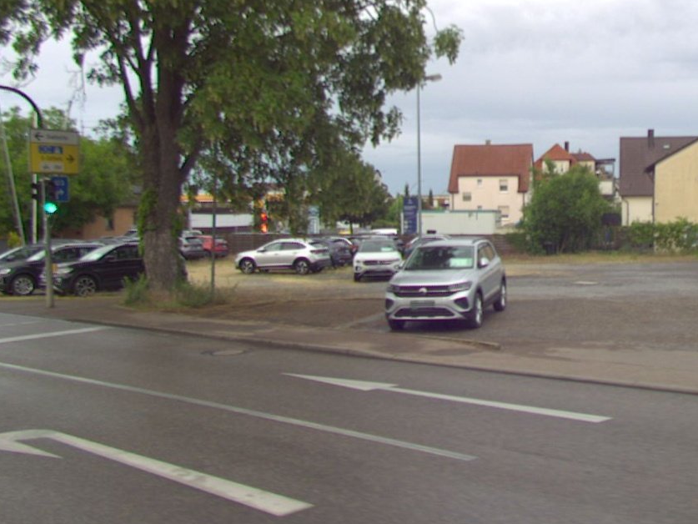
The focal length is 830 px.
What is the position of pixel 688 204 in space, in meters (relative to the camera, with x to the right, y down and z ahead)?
(20.03, -3.28, 46.68)

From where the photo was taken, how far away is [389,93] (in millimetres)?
20252

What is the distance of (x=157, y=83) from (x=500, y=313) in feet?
31.8

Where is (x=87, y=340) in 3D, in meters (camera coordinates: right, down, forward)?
(-4.52, 1.36, 15.96)

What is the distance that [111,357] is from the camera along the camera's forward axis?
1336 cm

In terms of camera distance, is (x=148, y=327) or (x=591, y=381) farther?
(x=148, y=327)

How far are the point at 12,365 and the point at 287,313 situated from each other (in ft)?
24.0

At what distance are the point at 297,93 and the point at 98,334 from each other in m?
6.04

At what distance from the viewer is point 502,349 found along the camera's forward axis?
1230 centimetres

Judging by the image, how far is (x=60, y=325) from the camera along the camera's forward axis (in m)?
19.5

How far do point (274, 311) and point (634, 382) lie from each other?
1233 cm

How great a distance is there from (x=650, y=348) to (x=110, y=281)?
1850cm

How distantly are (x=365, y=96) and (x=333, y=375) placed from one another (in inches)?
457

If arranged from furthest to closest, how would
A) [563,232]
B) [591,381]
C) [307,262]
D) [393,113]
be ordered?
[563,232] > [307,262] > [393,113] > [591,381]

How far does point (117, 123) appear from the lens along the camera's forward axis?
2348 centimetres

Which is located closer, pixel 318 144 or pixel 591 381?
pixel 591 381

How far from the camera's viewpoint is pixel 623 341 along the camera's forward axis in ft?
42.2

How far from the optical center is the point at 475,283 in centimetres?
1522

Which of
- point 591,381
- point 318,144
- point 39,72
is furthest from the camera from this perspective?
point 39,72

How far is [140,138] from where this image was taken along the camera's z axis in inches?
955

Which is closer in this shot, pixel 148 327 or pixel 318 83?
pixel 148 327

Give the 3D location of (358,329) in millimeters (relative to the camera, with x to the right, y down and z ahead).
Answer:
(221, 1265, 16491)

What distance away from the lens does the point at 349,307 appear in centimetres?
1971
